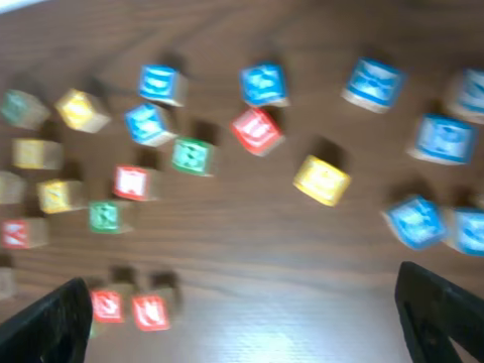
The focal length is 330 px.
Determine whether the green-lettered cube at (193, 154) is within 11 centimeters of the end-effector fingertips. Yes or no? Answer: no
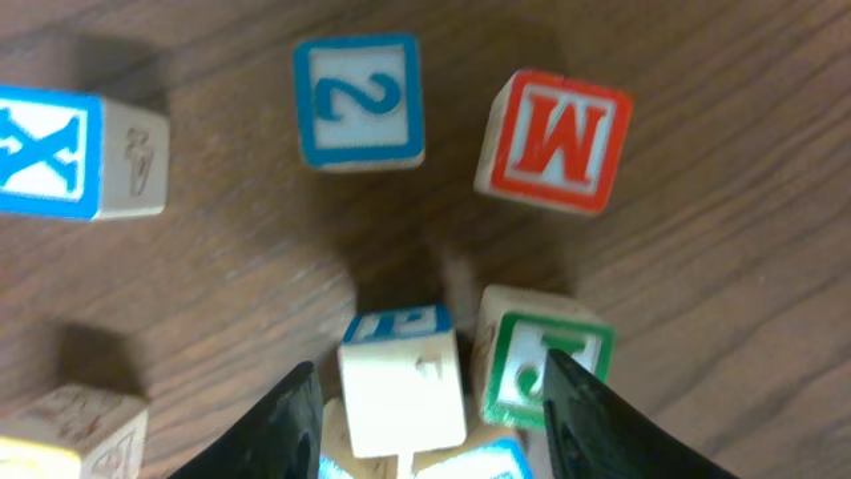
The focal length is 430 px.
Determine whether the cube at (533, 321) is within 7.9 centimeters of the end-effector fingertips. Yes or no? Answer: yes
